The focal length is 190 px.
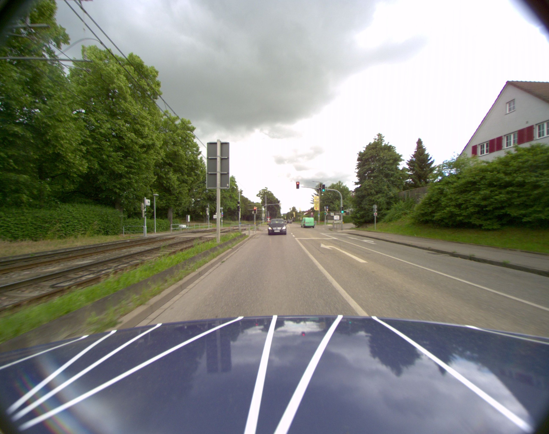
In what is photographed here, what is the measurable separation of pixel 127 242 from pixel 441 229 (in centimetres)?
2199

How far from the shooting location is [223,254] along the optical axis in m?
8.14

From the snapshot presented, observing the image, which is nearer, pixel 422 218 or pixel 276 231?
pixel 422 218

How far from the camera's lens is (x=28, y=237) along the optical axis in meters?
10.4

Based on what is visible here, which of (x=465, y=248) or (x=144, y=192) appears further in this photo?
(x=144, y=192)

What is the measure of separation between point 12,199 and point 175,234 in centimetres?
1074

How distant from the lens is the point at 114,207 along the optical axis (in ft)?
55.0

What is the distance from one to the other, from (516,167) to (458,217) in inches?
143

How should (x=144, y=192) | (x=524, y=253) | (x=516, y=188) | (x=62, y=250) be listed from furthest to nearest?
(x=144, y=192)
(x=62, y=250)
(x=516, y=188)
(x=524, y=253)

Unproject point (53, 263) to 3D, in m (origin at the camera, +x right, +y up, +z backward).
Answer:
(-8.08, -1.63, -7.03)

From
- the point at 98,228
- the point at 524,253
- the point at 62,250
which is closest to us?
the point at 524,253

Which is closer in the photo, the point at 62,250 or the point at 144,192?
the point at 62,250

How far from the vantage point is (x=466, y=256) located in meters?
7.95

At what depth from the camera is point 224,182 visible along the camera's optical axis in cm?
1032

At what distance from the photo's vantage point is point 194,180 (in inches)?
1064

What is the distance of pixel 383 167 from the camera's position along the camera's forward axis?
24.5 m

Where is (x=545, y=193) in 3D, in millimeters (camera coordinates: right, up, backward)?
(11405, 1098, -8135)

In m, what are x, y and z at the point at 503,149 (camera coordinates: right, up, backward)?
(20.09, 6.08, -16.97)

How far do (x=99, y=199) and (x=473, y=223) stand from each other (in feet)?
86.1

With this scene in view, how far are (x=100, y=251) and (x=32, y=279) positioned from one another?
5.32m

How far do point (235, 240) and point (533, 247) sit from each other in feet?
45.6

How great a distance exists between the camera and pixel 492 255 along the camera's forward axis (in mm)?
8022

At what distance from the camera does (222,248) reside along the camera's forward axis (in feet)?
30.1
